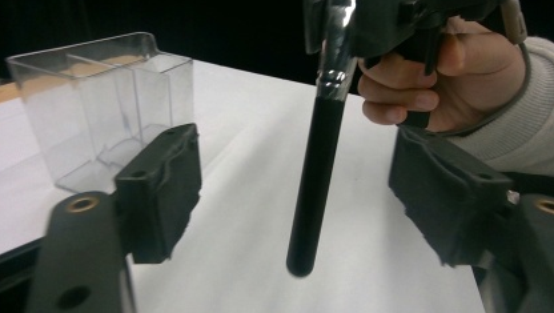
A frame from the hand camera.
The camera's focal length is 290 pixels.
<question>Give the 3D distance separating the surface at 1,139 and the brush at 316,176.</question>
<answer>Around 12.8 inches.</answer>
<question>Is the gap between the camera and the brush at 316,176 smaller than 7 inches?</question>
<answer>Yes.</answer>
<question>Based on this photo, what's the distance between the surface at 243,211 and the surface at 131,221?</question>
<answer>Around 6.4 inches.</answer>
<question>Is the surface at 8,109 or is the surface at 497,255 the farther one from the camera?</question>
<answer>The surface at 8,109.</answer>
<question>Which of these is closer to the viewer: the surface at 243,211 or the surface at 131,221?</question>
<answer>The surface at 131,221.</answer>
